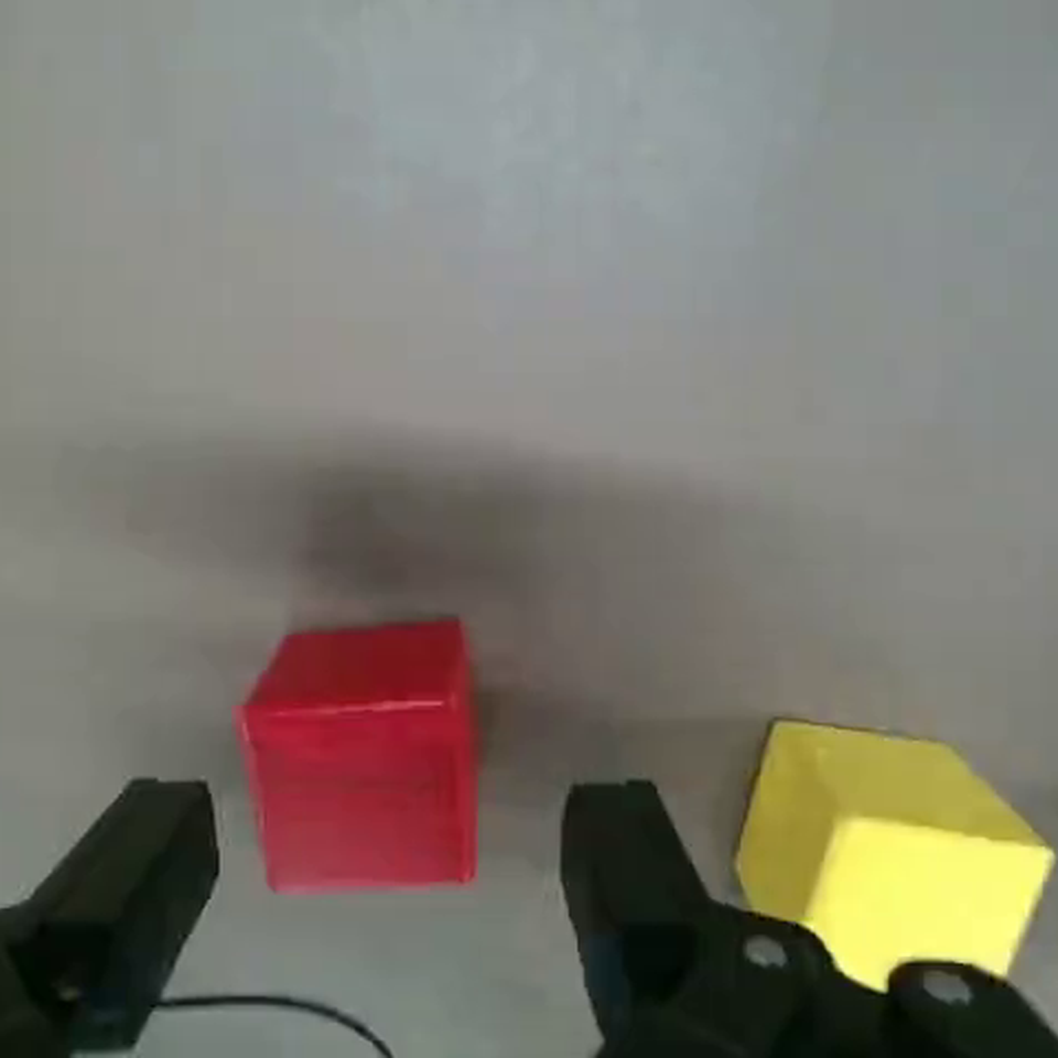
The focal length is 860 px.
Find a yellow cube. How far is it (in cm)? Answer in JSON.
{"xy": [898, 854], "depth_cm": 18.8}
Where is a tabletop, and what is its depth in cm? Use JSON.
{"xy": [402, 287], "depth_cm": 20.9}
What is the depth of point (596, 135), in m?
0.198
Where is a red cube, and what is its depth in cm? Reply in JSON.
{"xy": [364, 770], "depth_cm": 18.6}
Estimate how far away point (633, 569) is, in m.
0.226
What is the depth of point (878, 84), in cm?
19.3
